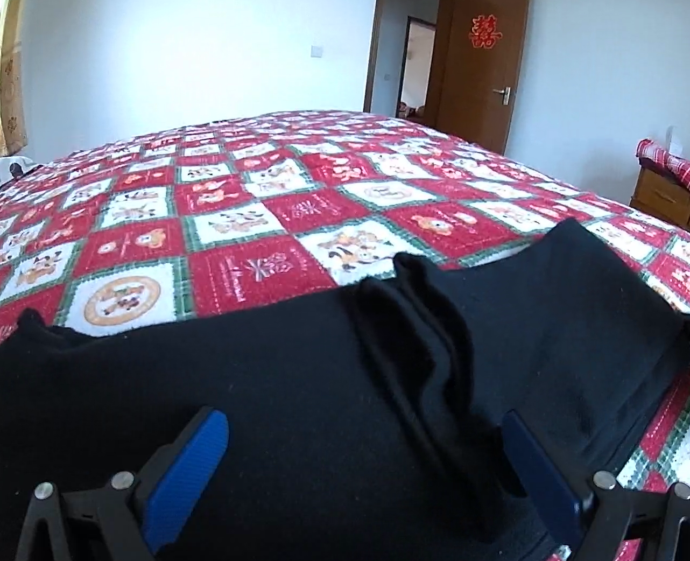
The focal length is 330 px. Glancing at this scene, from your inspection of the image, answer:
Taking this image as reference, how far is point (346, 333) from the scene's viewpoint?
5.43 inches

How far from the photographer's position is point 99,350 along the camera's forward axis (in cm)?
11.1

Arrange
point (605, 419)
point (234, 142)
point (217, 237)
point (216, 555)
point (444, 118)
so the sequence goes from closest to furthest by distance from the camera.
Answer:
point (216, 555) → point (605, 419) → point (217, 237) → point (234, 142) → point (444, 118)

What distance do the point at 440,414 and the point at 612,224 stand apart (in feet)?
1.332

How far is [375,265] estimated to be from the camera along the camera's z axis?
8.80 inches

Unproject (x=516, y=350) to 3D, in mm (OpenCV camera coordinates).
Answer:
(77, 30, 130)

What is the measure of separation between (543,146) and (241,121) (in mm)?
2076

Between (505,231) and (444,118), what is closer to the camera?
(505,231)

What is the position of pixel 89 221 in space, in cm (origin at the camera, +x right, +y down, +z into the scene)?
(-28.2, -7.3, 27.8)

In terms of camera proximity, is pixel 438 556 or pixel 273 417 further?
pixel 273 417

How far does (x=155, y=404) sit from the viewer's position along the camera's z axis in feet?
0.337

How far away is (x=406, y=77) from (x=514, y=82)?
2.496 m

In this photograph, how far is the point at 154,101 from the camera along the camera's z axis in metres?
1.647

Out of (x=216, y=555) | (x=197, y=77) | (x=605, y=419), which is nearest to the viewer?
(x=216, y=555)

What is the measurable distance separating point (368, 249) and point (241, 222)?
11.9 cm

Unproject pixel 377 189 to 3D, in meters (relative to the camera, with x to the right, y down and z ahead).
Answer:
(0.036, -0.103, 0.362)

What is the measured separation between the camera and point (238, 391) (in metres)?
0.112

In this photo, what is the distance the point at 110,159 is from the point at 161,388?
800mm

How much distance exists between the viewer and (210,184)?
0.391 m

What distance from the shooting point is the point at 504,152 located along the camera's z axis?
2281mm

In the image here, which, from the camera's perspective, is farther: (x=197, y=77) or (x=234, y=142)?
(x=197, y=77)

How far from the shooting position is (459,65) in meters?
2.330

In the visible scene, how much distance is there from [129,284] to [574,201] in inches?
22.70
